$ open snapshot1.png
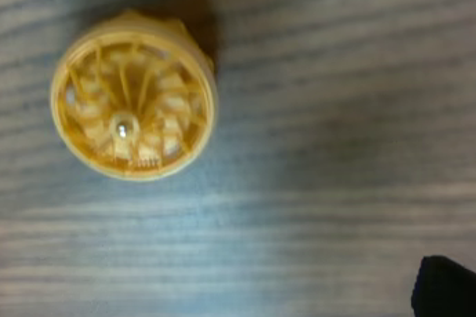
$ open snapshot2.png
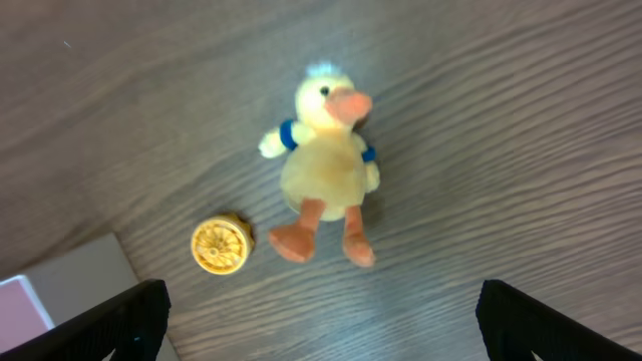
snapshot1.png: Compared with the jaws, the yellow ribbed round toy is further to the left in the image.
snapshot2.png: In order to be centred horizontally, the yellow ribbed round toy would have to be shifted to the right.
